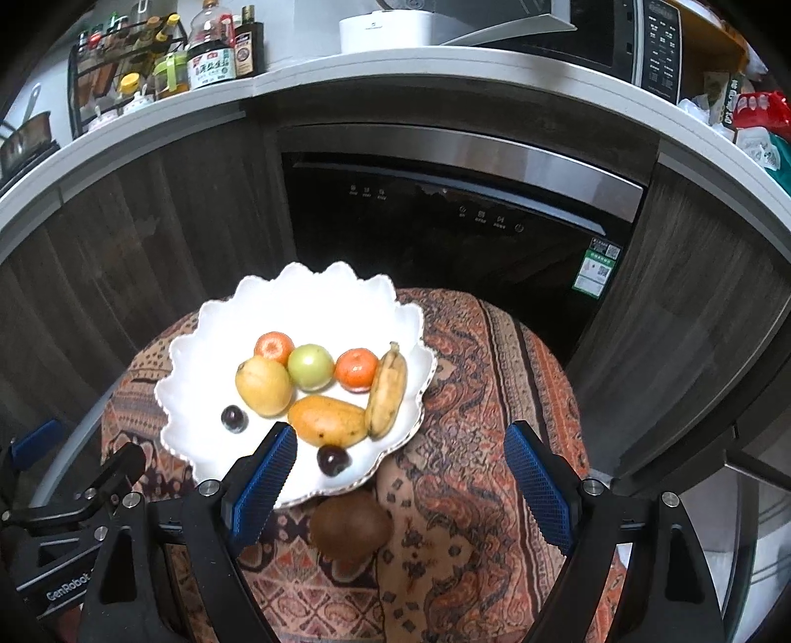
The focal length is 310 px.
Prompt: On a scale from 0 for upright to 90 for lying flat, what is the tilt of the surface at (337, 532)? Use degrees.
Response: 69

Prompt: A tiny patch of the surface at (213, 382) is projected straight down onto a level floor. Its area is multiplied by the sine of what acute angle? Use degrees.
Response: 55

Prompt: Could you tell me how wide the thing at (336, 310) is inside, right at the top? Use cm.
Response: 26.7

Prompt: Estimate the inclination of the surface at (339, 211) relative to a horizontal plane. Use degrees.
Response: 90

